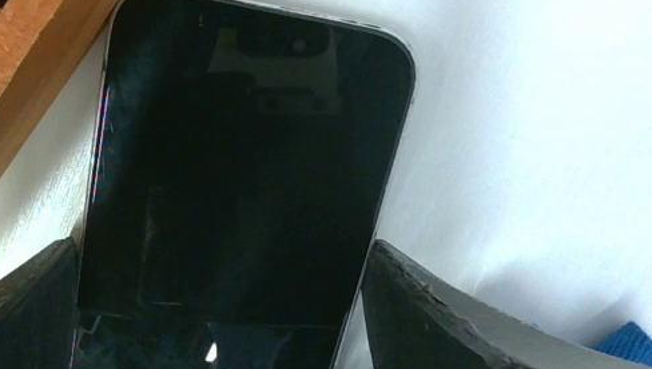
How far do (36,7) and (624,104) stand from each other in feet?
0.45

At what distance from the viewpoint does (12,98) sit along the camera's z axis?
0.09 m

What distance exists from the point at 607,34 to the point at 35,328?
144 mm

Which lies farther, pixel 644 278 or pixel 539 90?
pixel 644 278

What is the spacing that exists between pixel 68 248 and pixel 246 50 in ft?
0.20

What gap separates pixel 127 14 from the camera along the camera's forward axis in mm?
125

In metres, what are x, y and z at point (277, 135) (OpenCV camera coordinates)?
(-0.012, -0.012, 0.137)

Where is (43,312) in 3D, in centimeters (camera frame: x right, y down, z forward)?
(-5.5, 2.5, 10.6)

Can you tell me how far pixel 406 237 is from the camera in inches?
6.15

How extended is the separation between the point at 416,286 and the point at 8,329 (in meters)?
0.07

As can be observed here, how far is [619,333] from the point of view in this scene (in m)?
0.17

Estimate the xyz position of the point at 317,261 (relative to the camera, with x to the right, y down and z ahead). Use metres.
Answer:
(-0.003, 0.019, 0.148)

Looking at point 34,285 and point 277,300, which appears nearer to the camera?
point 34,285

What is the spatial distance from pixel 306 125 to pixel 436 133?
34 mm

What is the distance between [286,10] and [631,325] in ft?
0.40

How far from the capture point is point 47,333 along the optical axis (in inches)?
4.27

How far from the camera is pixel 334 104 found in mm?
138

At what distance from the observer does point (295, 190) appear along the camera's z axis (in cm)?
14.2

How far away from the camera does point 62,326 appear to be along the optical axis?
0.12m

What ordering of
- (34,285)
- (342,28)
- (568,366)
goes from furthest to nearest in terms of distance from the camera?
(342,28)
(34,285)
(568,366)

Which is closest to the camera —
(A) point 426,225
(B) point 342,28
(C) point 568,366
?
(C) point 568,366

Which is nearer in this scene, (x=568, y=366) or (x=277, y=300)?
(x=568, y=366)

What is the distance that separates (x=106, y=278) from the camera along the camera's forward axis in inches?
5.48
